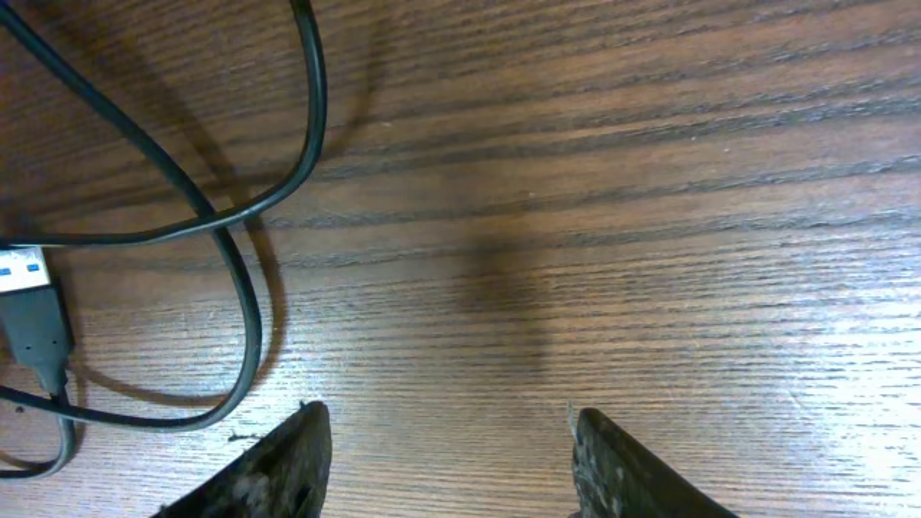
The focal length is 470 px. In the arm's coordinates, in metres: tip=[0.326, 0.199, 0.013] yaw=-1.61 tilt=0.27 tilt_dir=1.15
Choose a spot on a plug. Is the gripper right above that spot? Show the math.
Plug: pixel (33, 315)
Where the gripper would land: (479, 370)
Offset right in the picture ≈ -0.142 m
Offset up in the picture ≈ -0.002 m
Picture right, in the arm's axes = (cos(yaw), sin(yaw)) = (cos(-1.61), sin(-1.61)) = (-0.039, -0.999)
Picture up, in the arm's axes = (-sin(yaw), cos(yaw)) = (0.999, -0.039)
Move = offset right · picture right + offset up · picture up = -0.142 · (-0.039, -0.999) + (-0.002) · (0.999, -0.039) = (0.004, 0.142) m
Goal = tip + move = (0.326, 0.199) + (0.004, 0.142) = (0.330, 0.341) m
Length of the move = √(0.004² + 0.142²) = 0.142 m
Lined up (within 0.02 m)? 0.142 ≥ 0.02, so no
